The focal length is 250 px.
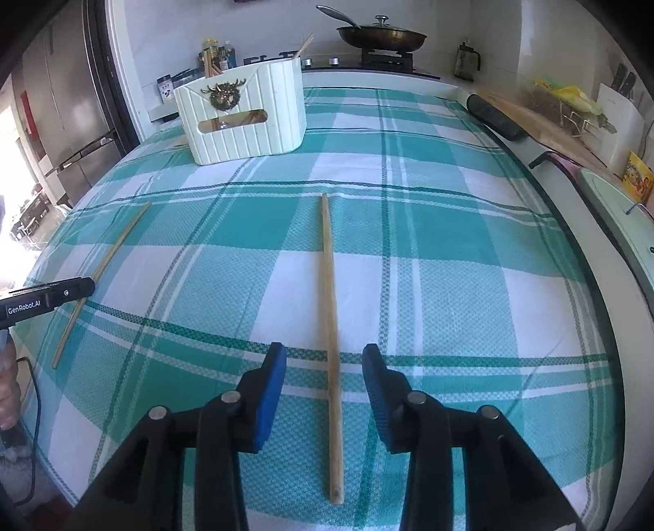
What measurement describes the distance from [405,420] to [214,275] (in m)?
0.16

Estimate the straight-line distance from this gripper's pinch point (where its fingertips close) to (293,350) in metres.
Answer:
0.02

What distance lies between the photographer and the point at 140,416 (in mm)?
113

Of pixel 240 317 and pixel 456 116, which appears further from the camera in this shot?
pixel 456 116

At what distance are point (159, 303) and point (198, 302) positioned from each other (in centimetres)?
3.8

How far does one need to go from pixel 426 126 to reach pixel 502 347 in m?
0.39

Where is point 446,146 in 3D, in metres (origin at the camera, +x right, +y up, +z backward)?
(0.181, 0.198, -0.295)

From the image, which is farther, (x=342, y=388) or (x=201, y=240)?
(x=201, y=240)

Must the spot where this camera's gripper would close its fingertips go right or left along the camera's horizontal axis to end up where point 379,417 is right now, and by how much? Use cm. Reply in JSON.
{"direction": "right", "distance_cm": 2.0}

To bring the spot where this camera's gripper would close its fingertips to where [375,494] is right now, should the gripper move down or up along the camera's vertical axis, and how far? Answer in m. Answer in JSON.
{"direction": "down", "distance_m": 0.069}

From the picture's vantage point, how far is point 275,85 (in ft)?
0.71

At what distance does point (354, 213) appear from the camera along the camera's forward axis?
0.692 feet

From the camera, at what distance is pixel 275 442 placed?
0.364 feet

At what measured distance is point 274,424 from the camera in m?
0.12

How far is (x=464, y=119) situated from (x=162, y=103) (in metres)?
0.98

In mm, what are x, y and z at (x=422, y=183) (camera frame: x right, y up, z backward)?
(106, 105, -236)

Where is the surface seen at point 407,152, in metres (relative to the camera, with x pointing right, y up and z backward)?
(0.110, 0.169, -0.282)

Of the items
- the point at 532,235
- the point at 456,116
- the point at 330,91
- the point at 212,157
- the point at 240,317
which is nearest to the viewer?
the point at 240,317

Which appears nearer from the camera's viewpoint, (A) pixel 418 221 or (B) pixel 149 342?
(B) pixel 149 342

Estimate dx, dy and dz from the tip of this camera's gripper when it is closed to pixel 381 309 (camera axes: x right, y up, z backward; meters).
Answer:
(0.036, 0.019, -0.026)

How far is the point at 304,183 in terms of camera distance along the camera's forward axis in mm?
244

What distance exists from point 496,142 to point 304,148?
1.088ft

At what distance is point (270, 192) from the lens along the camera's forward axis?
238mm

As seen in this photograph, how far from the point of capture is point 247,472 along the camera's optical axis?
0.327ft

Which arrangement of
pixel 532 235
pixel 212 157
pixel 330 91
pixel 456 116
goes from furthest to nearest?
1. pixel 330 91
2. pixel 456 116
3. pixel 212 157
4. pixel 532 235

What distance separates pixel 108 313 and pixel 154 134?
629 millimetres

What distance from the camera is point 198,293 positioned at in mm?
169
